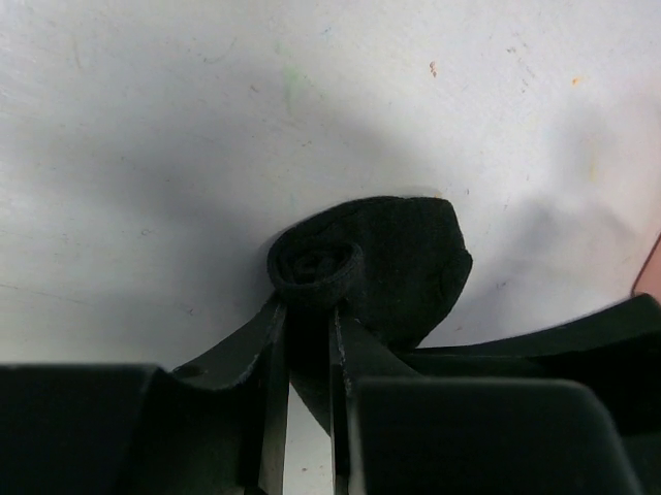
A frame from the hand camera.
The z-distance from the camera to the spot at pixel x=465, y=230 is 0.209 metres.
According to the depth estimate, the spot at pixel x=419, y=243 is 0.182 metres from the camera.
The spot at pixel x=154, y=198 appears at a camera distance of 0.122 metres.
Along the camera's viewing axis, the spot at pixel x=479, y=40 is 0.169 metres out.
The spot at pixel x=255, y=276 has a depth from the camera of 0.151 metres.
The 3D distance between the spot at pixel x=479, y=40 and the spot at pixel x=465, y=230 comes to 0.088 metres.
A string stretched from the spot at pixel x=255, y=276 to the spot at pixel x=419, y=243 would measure 0.076 metres.
